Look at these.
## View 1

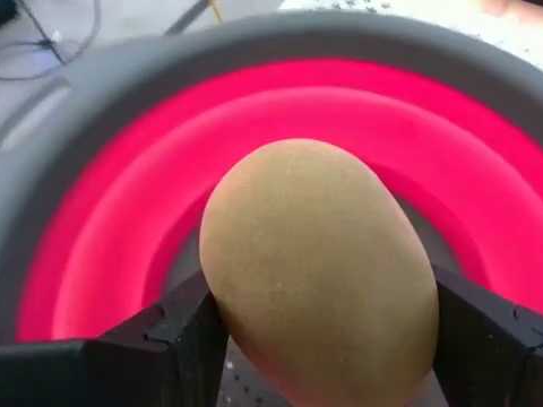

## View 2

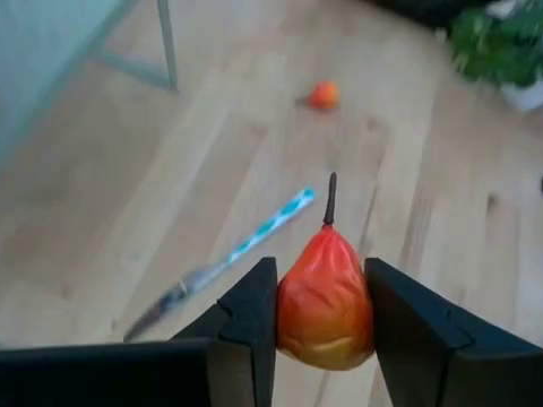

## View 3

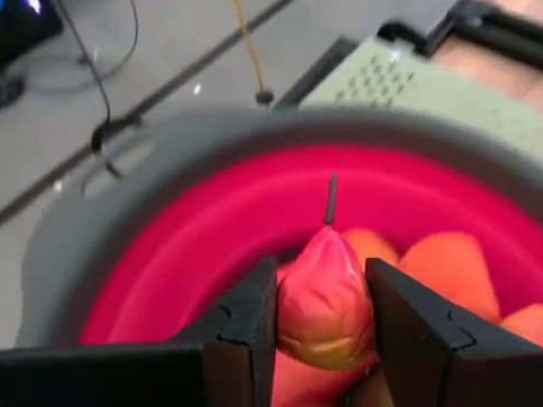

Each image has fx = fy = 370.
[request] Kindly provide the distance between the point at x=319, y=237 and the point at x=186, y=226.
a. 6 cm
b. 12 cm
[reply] a.
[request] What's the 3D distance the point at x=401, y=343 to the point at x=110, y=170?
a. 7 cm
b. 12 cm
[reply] b.
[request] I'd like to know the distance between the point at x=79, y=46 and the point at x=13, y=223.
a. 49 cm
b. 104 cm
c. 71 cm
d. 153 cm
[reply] b.
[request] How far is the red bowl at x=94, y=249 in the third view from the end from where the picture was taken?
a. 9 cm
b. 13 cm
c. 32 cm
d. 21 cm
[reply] b.
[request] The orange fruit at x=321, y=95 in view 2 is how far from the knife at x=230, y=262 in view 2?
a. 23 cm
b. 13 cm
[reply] a.
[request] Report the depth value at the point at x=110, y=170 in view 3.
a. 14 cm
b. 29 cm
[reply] a.
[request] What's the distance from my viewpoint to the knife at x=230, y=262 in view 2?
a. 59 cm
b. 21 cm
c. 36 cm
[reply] c.
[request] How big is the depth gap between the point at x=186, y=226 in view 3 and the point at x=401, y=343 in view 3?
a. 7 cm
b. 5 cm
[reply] a.
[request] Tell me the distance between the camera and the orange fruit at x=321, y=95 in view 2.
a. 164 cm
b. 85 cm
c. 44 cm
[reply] c.
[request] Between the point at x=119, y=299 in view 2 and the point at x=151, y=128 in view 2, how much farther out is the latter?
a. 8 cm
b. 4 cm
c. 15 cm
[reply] a.
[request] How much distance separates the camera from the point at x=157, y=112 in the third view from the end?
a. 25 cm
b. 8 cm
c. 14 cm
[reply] c.
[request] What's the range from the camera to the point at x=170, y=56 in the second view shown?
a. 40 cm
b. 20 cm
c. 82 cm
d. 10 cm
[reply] a.
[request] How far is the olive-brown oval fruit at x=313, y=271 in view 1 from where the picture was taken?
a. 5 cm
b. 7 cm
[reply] b.
